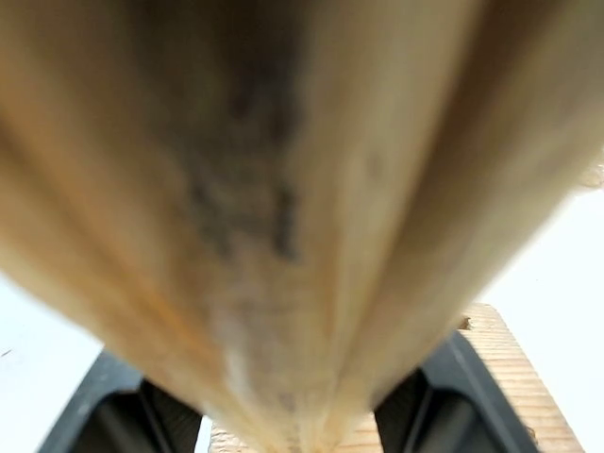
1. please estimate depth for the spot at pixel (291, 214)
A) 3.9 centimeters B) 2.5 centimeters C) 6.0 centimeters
A
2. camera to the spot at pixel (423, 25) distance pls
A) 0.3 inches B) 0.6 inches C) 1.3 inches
C
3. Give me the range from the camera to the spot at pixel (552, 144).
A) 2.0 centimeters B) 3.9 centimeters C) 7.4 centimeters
B
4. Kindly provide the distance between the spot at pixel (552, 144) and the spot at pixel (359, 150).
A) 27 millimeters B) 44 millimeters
A
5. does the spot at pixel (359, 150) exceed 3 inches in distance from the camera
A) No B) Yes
A
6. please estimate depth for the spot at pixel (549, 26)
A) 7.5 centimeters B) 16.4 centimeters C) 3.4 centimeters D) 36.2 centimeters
C
